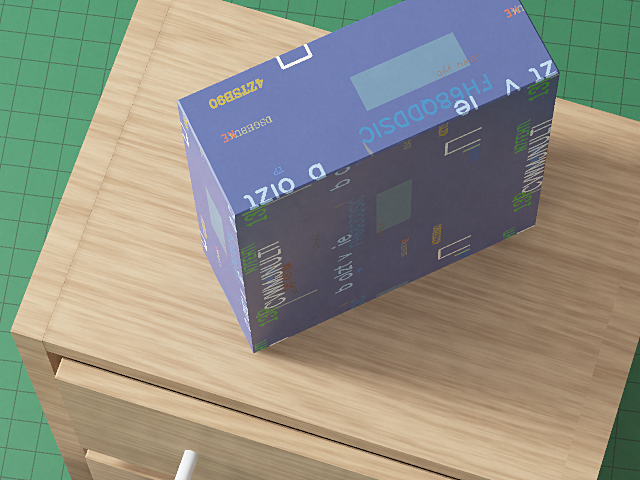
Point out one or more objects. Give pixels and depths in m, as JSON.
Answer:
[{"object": "box", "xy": [369, 158], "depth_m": 1.168}]

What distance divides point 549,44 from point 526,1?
3.5 cm

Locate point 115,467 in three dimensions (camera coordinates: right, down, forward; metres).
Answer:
(-0.117, 0.130, 1.501)

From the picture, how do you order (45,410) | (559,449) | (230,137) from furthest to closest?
(45,410) > (559,449) > (230,137)

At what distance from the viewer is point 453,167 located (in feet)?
4.03

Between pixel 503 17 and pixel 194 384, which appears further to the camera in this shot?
pixel 194 384

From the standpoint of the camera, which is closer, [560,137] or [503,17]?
[503,17]

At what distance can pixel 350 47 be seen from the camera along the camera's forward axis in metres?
1.18

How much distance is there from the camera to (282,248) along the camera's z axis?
1221 mm

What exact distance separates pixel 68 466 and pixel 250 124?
1.558ft

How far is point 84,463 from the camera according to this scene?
5.149 feet

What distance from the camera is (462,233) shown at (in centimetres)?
132.0

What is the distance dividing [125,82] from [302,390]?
0.20m

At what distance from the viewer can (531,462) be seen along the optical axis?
51.93 inches

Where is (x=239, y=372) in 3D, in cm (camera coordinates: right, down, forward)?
(-4.1, 6.8, 133.8)

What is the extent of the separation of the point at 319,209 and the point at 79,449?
1.298 ft

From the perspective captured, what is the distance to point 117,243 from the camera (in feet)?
4.47

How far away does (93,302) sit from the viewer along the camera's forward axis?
1353 mm
